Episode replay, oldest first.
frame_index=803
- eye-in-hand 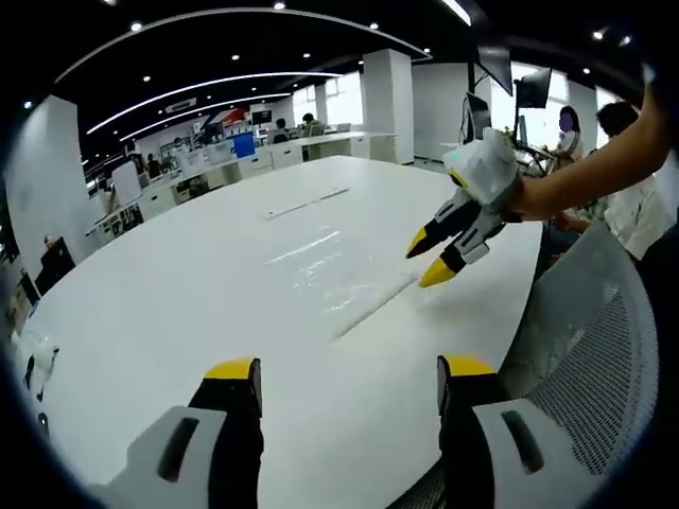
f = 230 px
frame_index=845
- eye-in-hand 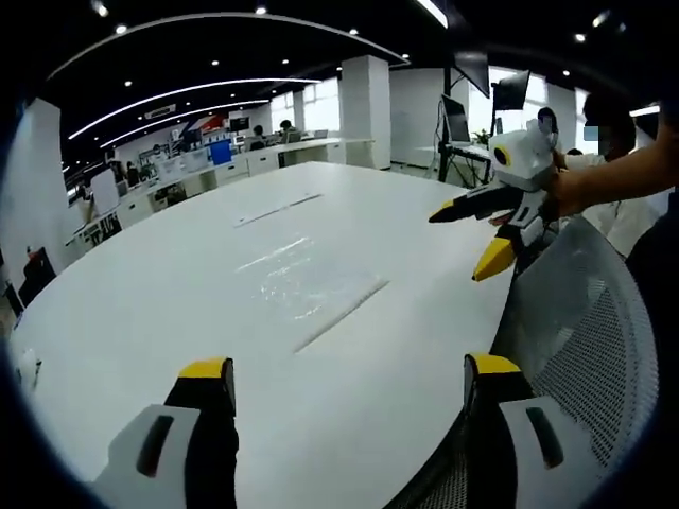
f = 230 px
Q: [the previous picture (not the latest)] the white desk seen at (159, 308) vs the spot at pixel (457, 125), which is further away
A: spot at pixel (457, 125)
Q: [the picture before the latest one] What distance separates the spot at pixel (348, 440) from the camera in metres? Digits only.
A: 0.15
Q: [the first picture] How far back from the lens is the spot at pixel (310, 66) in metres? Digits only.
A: 4.32
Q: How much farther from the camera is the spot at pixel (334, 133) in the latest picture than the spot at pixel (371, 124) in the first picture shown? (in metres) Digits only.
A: 0.95
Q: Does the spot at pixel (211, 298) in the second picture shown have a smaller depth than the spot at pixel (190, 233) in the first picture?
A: Yes
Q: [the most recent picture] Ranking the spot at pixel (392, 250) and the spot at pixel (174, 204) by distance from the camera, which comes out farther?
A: spot at pixel (174, 204)
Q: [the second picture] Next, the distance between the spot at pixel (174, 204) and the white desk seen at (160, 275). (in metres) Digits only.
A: 4.50
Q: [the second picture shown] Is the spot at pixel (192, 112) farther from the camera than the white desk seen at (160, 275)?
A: Yes
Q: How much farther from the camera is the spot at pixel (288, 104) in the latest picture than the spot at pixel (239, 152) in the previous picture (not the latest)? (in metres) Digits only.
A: 3.58
